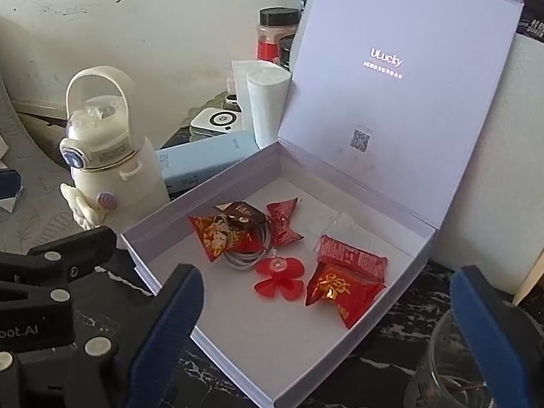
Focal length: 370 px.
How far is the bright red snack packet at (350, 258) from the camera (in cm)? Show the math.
True span ≈ 7.3 cm
Endpoints: (318, 247), (385, 271)
Apparent span = sqrt((385 - 318)^2 + (271 - 247)^2) = 71 px
Depth = focal length * true span / apparent span = 370 * 7.3 / 71 = 38.0 cm
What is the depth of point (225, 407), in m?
0.255
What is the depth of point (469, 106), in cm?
30.9
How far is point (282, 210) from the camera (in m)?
0.416
